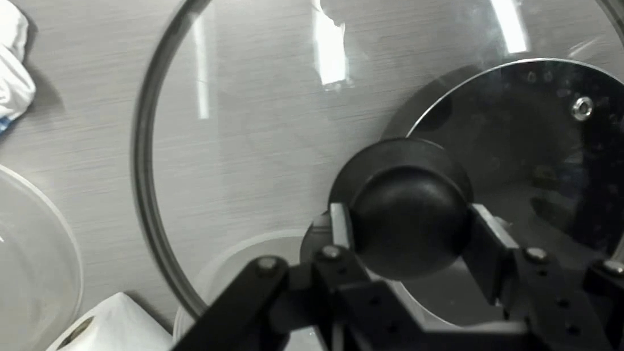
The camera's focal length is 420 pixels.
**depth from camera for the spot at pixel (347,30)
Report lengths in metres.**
0.408 metres

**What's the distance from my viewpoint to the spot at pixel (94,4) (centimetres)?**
40.6 centimetres

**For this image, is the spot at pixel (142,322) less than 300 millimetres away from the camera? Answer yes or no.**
No

